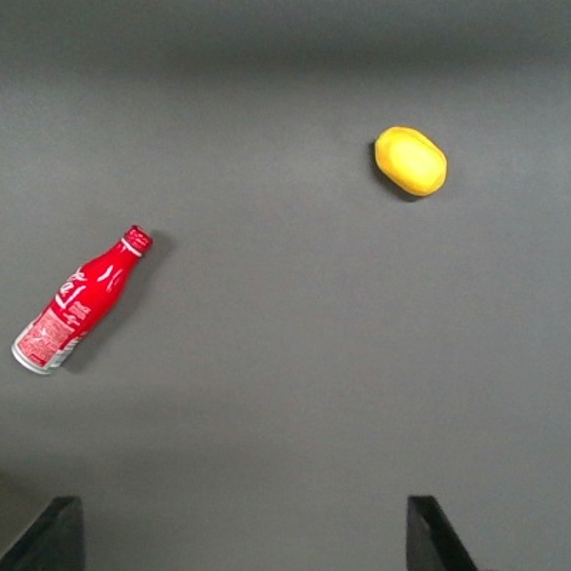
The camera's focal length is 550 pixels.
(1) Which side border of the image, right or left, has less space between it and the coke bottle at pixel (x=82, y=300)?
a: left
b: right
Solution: a: left
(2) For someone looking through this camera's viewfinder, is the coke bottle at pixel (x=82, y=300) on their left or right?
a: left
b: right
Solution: a: left
